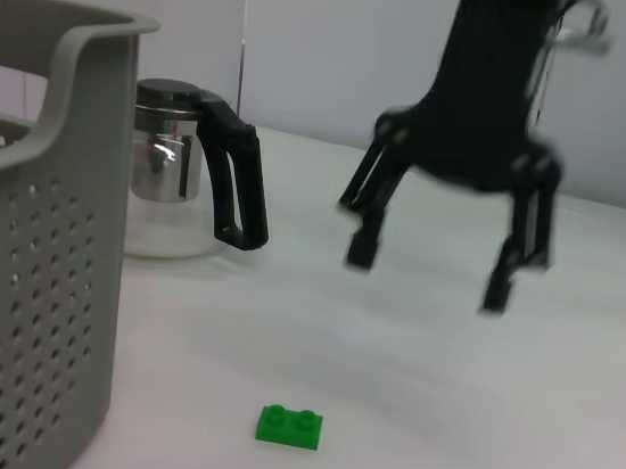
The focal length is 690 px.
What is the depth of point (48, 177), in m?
0.243
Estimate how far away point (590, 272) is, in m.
0.620
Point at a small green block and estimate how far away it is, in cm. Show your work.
Pixel: (287, 427)
Edges: (259, 421), (320, 432)
Size in the image = sqrt((320 - 259)**2 + (432 - 421)**2) = 62 px
Physical size ~ 3.1 cm
Depth = focal length * physical size / size in the image = 690 * 3.1 / 62 = 34.5 cm
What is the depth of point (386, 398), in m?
0.395
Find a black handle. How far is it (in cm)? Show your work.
Pixel: (223, 136)
Edges: (221, 98), (247, 249)
Size in the image = sqrt((247 - 221)**2 + (249 - 98)**2) = 153 px
Physical size ~ 11.1 cm
Depth = focal length * physical size / size in the image = 690 * 11.1 / 153 = 50.1 cm
